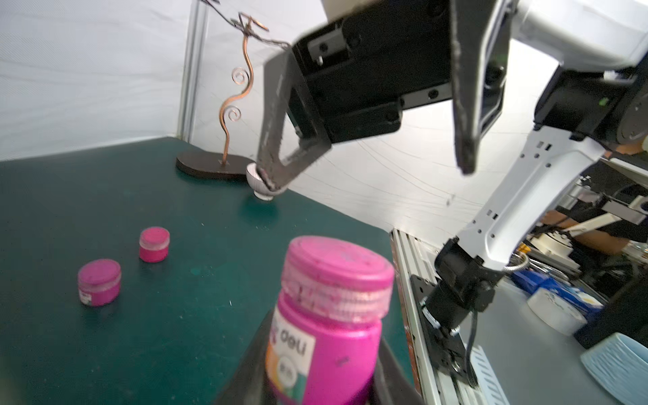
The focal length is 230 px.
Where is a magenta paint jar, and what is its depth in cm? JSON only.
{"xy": [331, 308], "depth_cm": 5.9}
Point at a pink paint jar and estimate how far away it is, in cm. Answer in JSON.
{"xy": [100, 274], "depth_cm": 23.9}
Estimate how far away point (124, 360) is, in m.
0.22
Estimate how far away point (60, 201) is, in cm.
34.1
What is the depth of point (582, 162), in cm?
27.6
